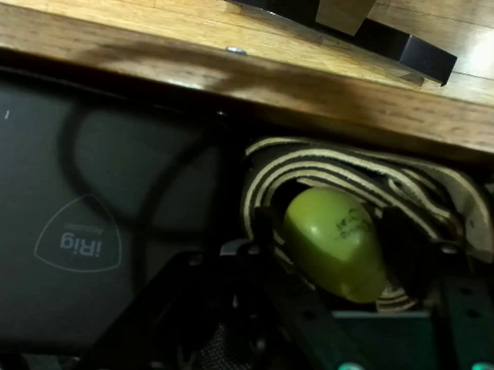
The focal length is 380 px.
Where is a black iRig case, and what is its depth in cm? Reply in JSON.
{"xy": [79, 217], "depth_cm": 15.6}
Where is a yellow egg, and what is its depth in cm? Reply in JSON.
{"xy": [334, 243], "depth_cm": 15.2}
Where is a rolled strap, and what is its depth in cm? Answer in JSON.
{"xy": [327, 161], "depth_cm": 17.7}
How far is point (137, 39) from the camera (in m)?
0.131
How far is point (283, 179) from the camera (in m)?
0.183
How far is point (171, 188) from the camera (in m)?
0.163
